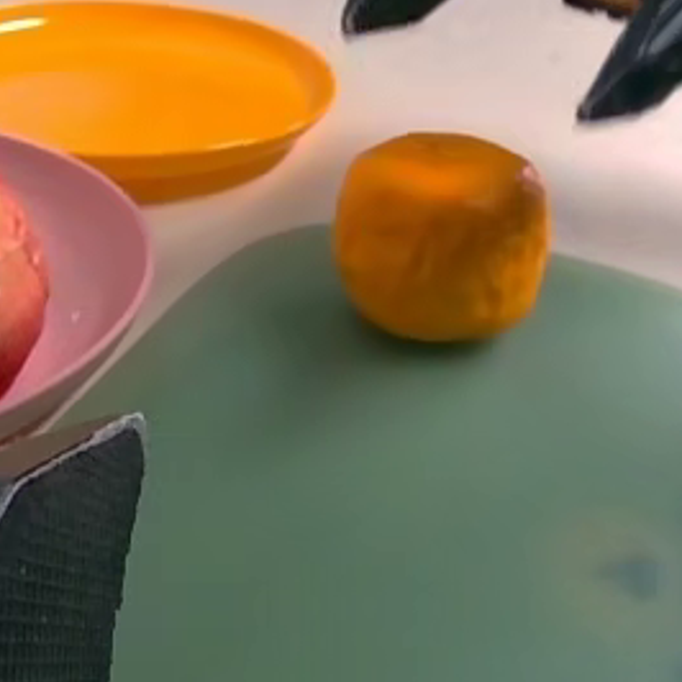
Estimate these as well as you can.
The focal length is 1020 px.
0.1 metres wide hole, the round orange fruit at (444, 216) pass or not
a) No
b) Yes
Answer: b) Yes
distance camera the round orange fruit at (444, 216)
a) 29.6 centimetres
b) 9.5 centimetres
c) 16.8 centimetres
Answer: a) 29.6 centimetres
